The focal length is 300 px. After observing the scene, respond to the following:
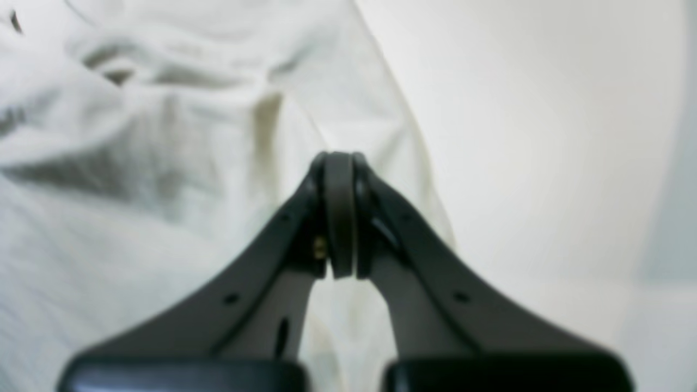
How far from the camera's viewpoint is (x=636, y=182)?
18.9cm

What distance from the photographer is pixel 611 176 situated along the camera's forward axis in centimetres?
19.0

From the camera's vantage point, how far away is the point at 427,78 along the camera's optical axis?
0.20 m

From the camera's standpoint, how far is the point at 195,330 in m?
0.06

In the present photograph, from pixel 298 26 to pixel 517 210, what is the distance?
18.7 centimetres

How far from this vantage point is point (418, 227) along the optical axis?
79 millimetres

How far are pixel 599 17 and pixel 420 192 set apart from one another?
0.565 ft

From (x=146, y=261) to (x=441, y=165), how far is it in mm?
206

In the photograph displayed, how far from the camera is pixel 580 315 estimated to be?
0.18m

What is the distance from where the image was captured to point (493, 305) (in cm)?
5.8

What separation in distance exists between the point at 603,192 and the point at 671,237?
5.0cm

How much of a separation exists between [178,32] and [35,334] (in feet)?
0.74

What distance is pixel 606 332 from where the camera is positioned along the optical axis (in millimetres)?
181

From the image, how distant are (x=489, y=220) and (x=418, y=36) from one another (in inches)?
5.21

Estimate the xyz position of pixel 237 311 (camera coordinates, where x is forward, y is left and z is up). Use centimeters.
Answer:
(5.8, 2.2, -2.2)

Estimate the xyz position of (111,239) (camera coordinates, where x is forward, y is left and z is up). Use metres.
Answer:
(0.200, 0.160, -0.029)

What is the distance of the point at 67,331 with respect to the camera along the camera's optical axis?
198 millimetres

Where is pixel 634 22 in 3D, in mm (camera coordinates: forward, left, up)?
(199, -193, 118)
